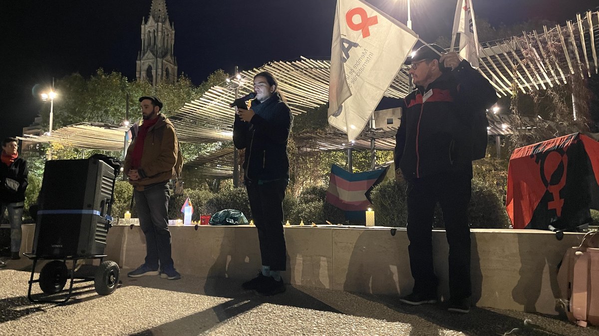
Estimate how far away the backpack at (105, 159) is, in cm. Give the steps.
Opposite edges: (92, 154), (119, 174)
Real size ≈ 29.6 cm
Size in the image = sqrt((119 - 92)^2 + (174 - 154)^2) = 34 px
Focal length ≈ 390 px
Distance from the camera = focal length * real size / size in the image = 390 * 29.6 / 34 = 339.5 cm
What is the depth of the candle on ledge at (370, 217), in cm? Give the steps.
Opposite edges: (370, 207), (370, 226)
Real size ≈ 17.8 cm
Size in the image = 226 - 207 = 19 px
Distance from the camera = focal length * real size / size in the image = 390 * 17.8 / 19 = 365.4 cm
